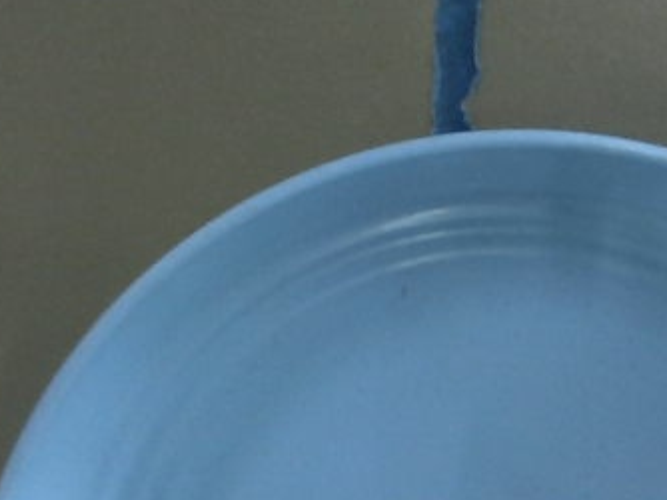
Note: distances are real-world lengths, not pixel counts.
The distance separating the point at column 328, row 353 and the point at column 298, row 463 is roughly 1 in.
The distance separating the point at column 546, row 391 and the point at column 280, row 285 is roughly 2 in.
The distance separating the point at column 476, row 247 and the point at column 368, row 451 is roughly 2 in.
